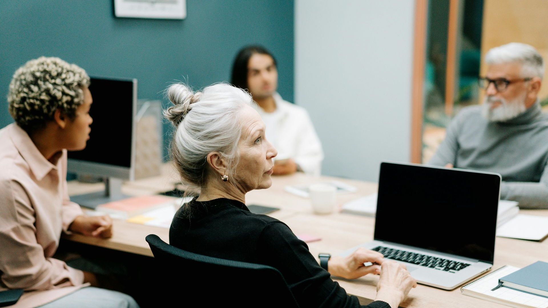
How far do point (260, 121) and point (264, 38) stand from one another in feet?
8.43

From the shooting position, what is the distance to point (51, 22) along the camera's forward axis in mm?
2521

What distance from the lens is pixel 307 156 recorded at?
132 inches

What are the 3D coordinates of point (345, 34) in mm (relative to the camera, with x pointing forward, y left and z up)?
(3916, -534, 893)

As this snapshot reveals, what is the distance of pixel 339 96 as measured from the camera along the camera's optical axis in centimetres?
404

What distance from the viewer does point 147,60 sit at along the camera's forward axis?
9.87 ft

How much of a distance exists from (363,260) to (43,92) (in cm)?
119

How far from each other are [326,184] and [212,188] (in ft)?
4.27

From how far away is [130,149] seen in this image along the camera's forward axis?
2.19 metres

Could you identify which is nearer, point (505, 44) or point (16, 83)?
point (16, 83)

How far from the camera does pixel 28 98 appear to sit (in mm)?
1756

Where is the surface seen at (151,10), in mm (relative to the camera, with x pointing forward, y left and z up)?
(2975, 694, 814)

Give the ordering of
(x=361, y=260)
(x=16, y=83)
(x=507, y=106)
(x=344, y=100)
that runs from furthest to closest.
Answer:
(x=344, y=100) > (x=507, y=106) > (x=16, y=83) > (x=361, y=260)

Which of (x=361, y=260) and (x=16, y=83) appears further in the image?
(x=16, y=83)

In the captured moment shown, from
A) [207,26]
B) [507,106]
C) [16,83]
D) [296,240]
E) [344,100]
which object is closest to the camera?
[296,240]

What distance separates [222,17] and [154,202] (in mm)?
1648

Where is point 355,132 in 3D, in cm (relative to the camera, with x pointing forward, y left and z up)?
(402, -62, 17)

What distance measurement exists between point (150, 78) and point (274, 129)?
0.84 meters

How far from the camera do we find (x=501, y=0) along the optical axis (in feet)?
11.3

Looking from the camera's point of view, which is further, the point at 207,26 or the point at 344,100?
the point at 344,100

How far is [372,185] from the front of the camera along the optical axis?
8.61 feet

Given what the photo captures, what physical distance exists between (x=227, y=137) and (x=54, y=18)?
1664 mm

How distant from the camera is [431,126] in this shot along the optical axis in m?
3.81
